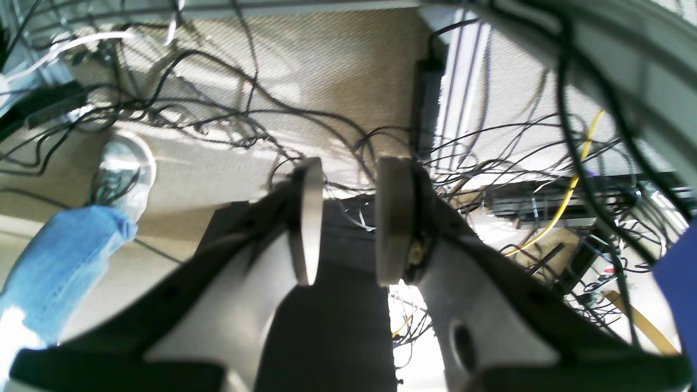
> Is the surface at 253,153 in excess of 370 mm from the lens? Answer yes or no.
Yes.
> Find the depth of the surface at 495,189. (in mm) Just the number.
766
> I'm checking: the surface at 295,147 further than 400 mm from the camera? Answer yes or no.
Yes.
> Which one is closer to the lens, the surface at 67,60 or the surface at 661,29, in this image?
surface at 661,29
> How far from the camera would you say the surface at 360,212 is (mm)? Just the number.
718
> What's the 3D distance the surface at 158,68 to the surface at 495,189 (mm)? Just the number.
801
